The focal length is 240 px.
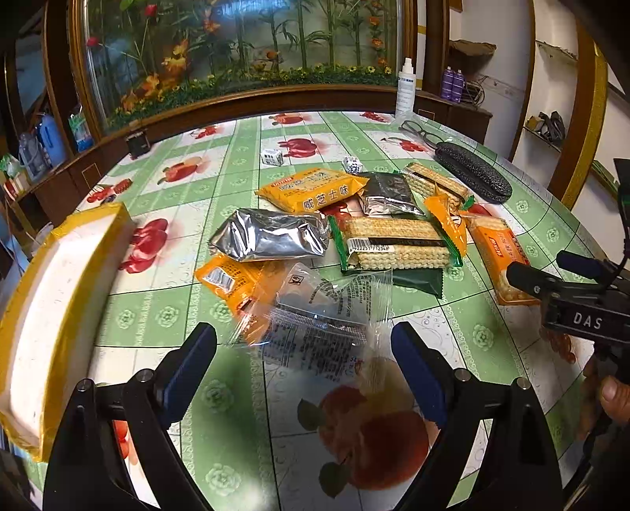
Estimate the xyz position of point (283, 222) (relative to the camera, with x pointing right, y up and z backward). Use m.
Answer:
(-0.013, 0.024, -0.165)

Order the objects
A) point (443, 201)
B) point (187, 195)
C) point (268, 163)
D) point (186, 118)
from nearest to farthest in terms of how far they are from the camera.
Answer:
point (443, 201) → point (187, 195) → point (268, 163) → point (186, 118)

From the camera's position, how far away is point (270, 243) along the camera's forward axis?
0.520 ft

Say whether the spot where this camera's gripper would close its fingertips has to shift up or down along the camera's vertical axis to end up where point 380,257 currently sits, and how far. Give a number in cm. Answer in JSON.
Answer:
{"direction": "up", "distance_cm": 3.5}

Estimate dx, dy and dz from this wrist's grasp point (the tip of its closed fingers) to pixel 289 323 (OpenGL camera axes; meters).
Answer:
(-0.007, -0.003, -0.004)

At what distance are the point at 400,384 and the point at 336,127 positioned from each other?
0.477 m

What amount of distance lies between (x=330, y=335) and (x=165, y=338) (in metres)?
0.129

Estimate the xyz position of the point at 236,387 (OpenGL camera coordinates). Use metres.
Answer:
(-0.043, -0.084, -0.138)

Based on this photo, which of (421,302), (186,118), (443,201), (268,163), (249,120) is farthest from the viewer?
(186,118)

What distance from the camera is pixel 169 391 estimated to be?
0.064 metres

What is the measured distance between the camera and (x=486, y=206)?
0.262m

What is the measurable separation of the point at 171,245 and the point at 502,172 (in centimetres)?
48.7

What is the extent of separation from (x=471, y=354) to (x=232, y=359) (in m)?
0.175

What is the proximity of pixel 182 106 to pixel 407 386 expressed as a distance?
1.365 meters

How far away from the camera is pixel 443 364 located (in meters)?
0.074

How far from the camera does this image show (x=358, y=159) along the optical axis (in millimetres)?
346

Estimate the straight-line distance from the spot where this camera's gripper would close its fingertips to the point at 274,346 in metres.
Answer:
0.024

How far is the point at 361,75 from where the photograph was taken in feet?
3.353

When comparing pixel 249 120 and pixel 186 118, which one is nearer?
pixel 249 120

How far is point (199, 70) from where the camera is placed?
34.35 inches

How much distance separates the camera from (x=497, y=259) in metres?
0.173

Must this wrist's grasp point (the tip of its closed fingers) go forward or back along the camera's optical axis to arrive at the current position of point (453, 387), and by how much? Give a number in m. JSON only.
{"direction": "back", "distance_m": 0.068}

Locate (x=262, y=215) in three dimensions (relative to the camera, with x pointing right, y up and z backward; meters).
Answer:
(-0.029, 0.030, -0.167)

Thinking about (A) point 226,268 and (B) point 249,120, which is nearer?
(A) point 226,268

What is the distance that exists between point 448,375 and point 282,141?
42.9 cm

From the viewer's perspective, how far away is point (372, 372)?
14.1 cm

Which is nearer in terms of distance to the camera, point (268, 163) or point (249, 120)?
point (268, 163)
